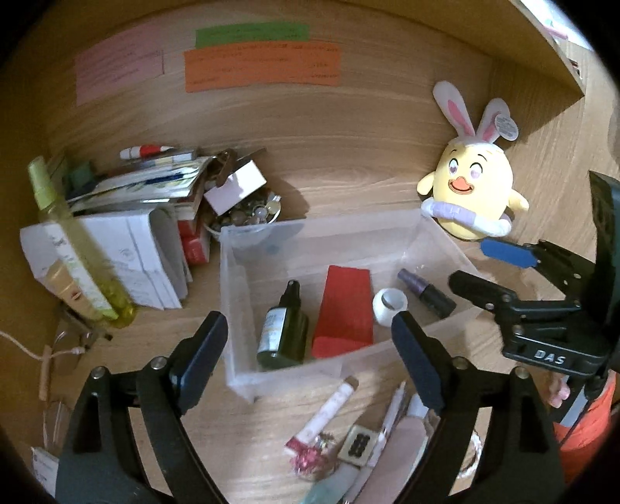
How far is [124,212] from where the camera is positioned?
6.44 inches

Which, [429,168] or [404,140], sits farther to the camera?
[429,168]

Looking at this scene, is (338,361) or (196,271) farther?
(196,271)

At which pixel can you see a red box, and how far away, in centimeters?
(345, 310), 23.7 centimeters

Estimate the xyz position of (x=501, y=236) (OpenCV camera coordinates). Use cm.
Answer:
(30.4, -2.3, 28.8)

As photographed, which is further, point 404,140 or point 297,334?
point 404,140

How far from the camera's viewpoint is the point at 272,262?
289mm

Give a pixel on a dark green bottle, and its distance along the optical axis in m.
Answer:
(285, 333), 0.192 m

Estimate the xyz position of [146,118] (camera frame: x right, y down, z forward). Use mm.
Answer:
(-220, -178, 227)

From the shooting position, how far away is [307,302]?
0.887 ft

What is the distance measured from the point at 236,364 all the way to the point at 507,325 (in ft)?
0.557

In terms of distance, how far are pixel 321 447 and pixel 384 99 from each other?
1.449ft

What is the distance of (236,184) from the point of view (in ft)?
0.872

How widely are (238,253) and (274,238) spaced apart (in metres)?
0.046

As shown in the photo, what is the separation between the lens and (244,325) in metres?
0.211

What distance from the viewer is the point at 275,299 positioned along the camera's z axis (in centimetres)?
27.2

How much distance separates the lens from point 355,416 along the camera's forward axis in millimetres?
177

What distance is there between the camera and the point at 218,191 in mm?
263

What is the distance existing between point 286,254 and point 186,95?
0.250 meters
